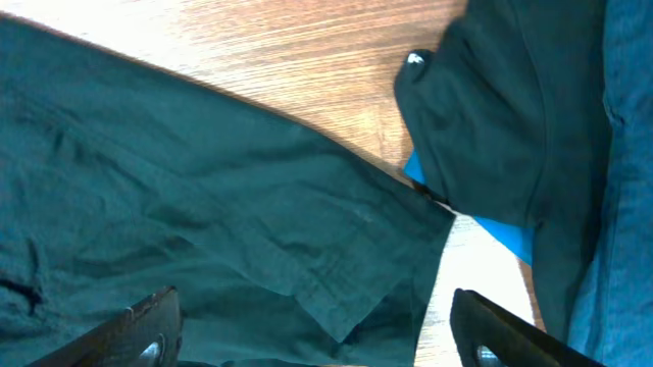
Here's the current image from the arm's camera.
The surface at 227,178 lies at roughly 10.9 inches from the camera.
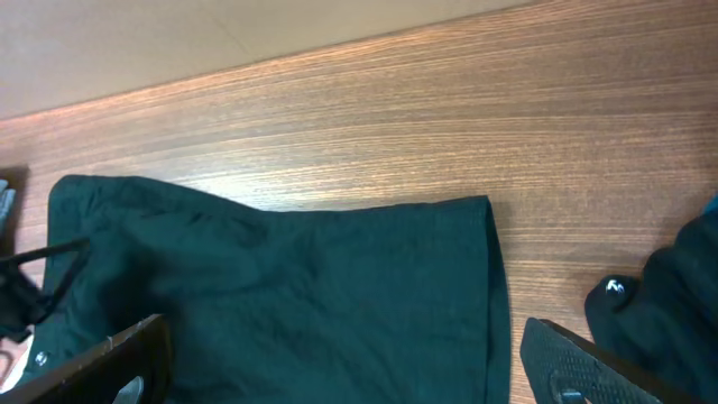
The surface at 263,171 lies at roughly 15.3 inches from the camera.
